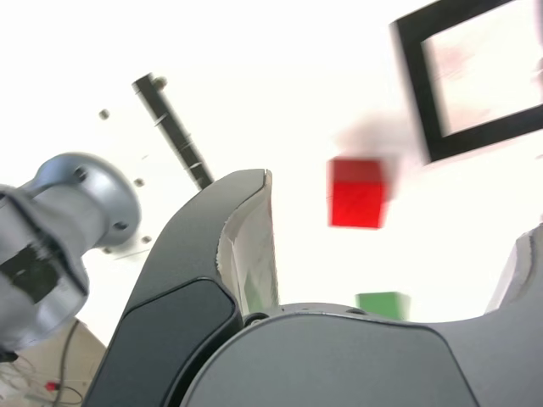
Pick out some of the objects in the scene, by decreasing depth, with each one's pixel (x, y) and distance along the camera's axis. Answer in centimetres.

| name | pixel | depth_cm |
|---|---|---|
| green block | [394, 305] | 31.9 |
| black strip | [165, 117] | 27.3 |
| red cube | [357, 186] | 23.2 |
| black strip | [529, 120] | 22.6 |
| black square frame | [413, 29] | 21.0 |

